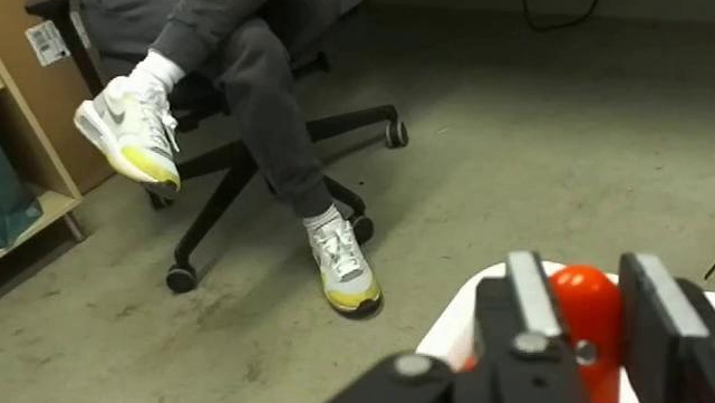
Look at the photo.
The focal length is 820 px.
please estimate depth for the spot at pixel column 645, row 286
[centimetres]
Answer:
15.0 cm
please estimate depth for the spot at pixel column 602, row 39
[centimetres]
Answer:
244.2 cm
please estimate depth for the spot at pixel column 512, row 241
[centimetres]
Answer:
172.5 cm
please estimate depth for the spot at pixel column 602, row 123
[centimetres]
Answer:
203.0 cm
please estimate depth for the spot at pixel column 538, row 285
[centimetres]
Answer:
15.0 cm
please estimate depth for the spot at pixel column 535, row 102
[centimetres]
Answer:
222.2 cm
